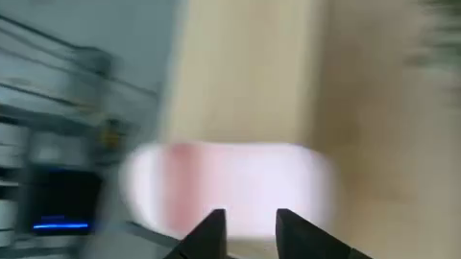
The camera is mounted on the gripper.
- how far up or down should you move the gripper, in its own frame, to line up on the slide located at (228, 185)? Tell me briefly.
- Move 0.055 m down.
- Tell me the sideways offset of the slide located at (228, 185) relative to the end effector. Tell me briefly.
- Best guess: 0.004 m to the left.
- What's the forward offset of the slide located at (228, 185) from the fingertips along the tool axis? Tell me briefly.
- The slide located at (228, 185) is 0.154 m ahead.
